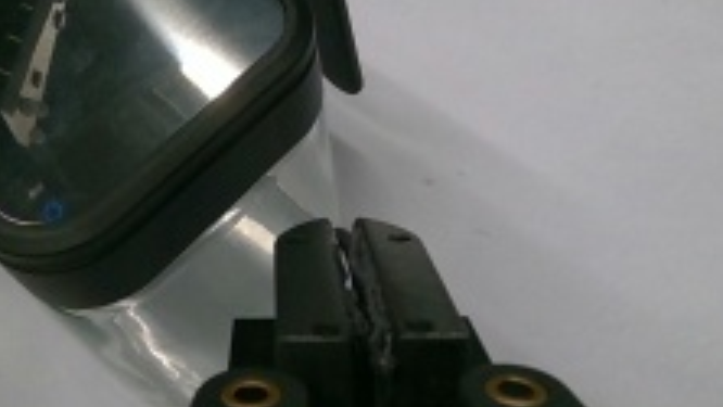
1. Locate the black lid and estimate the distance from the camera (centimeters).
(99, 83), 12 cm
